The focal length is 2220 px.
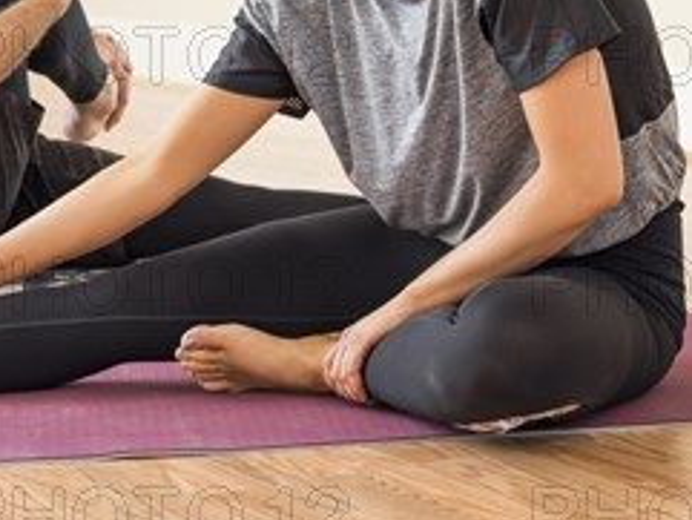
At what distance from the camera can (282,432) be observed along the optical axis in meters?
2.34

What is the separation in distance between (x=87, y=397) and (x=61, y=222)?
20cm

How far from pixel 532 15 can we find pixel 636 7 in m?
0.18

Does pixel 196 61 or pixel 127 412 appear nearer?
pixel 127 412

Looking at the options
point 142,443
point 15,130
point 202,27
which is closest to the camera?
point 142,443

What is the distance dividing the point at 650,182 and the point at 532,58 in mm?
238

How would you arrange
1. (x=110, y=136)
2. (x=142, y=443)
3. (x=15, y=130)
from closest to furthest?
1. (x=142, y=443)
2. (x=15, y=130)
3. (x=110, y=136)

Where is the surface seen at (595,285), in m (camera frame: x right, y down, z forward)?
(0.25, 0.03, 2.29)

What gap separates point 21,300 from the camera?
245 cm

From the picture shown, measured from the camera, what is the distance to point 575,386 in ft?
7.42

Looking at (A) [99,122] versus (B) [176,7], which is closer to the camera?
(A) [99,122]

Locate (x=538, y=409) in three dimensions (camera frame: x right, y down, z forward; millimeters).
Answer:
(194, 150, 2264)

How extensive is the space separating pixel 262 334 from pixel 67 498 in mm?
406

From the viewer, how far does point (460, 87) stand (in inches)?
89.3

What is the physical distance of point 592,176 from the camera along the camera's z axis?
7.16 ft

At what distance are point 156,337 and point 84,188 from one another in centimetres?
19

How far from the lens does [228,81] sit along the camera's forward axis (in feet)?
8.01

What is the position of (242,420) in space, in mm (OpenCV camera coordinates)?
(-111, 171, 2382)

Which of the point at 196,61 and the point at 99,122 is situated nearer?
the point at 99,122

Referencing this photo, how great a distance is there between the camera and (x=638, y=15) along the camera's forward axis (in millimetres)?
2288

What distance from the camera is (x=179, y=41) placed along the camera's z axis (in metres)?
6.64

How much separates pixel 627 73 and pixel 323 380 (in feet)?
1.59

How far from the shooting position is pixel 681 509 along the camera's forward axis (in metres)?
2.07
